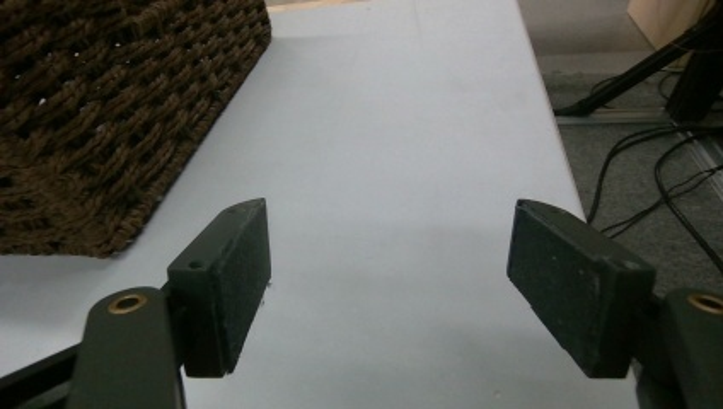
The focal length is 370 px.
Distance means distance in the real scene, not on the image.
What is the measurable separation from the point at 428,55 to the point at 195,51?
0.514ft

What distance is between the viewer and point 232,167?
21.0cm

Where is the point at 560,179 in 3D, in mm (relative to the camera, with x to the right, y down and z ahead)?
(88, -11, 164)

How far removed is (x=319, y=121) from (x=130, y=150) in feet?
0.338

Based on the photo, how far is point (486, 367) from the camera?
11.5cm

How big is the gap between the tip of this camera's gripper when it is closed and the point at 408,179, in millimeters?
71

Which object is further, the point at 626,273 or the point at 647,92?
the point at 647,92

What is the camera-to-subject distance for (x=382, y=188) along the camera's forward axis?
17.9cm

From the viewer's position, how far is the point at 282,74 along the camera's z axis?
0.284 m

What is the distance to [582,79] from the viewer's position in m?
1.295

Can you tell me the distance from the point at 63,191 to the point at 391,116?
16.2 centimetres

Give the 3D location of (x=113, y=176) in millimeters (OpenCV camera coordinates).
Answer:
(-114, -13, 170)

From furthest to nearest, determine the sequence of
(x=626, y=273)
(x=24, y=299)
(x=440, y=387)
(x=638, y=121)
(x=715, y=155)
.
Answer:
(x=638, y=121) → (x=715, y=155) → (x=24, y=299) → (x=440, y=387) → (x=626, y=273)

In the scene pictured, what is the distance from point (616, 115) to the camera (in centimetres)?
112.2

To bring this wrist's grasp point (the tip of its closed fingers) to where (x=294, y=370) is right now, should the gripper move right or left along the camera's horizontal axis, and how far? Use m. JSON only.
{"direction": "left", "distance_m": 0.031}

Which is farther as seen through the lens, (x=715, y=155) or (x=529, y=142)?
(x=715, y=155)

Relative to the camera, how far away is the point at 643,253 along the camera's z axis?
82.5 centimetres

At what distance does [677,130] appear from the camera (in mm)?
1036

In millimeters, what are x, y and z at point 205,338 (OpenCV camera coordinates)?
(-29, 25, 70)

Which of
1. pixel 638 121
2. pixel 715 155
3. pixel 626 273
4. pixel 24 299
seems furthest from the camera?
pixel 638 121

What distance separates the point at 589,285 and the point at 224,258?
0.070 meters

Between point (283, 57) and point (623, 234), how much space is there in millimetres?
902

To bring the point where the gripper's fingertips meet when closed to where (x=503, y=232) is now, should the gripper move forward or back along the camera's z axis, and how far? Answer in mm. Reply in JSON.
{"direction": "forward", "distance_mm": 36}

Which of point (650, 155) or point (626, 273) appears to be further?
point (650, 155)

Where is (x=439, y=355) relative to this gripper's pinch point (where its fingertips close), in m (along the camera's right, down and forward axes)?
(0.016, 0.042, 0.007)

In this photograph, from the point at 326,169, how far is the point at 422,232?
2.60 inches

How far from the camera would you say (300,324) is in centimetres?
13.6
